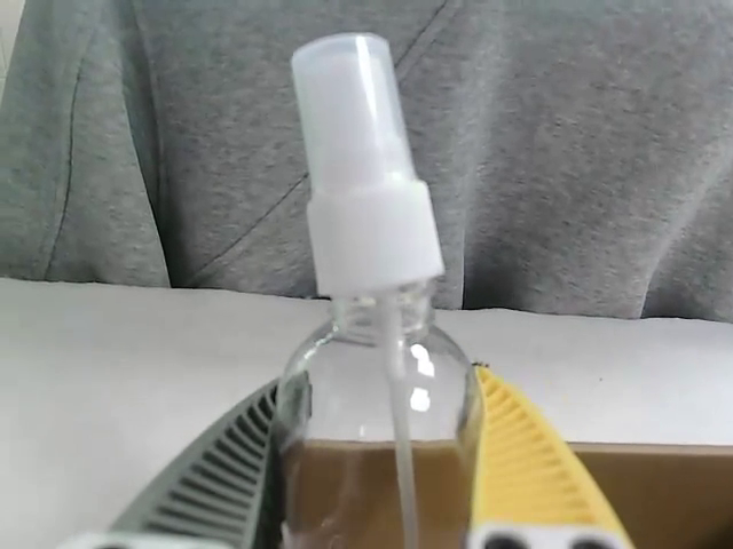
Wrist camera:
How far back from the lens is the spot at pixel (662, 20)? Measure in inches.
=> about 9.5 in
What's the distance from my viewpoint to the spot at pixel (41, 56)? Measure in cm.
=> about 26.0 cm
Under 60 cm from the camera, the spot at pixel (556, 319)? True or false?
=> true
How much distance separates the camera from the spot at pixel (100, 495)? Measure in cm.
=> about 18.3 cm
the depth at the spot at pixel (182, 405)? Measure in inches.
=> about 8.9 in
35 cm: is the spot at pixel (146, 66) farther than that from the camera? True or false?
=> false
